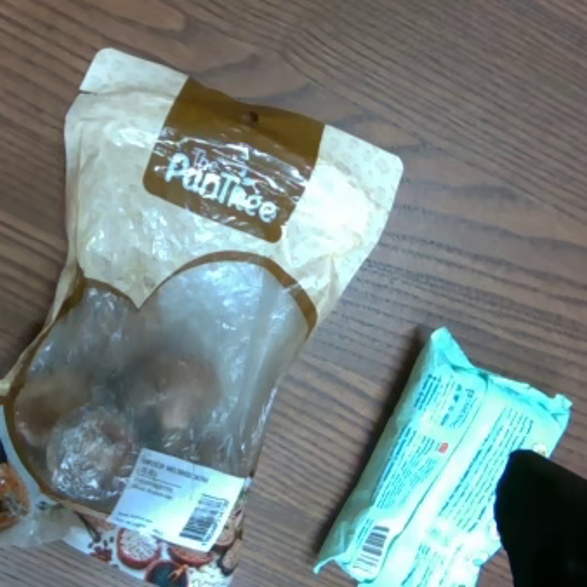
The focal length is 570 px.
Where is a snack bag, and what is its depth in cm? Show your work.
Pixel: (231, 197)
Endpoints: (89, 553), (249, 106)
Size in pixels = √((249 - 89)² + (553 - 106)²) = 475 px
Physical size ≈ 20.8 cm
Distance from the camera = focal length · physical size / size in pixels = 570 · 20.8 / 475 = 25.0 cm
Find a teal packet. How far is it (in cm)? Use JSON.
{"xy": [414, 537], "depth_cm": 26.3}
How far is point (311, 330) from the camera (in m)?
0.264
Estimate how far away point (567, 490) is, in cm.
7.8
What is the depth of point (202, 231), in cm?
25.1
